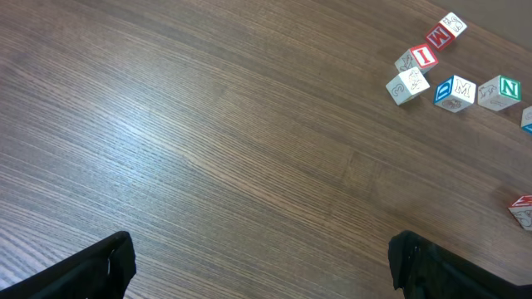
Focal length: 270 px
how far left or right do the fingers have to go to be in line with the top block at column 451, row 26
Right 24.7cm.

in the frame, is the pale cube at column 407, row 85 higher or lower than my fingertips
Higher.

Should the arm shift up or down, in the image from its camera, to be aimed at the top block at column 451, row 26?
Up.

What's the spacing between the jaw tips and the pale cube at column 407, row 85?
29.7cm.

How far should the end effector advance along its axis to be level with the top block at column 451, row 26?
32.1cm.

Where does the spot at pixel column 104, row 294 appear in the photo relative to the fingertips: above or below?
Below.

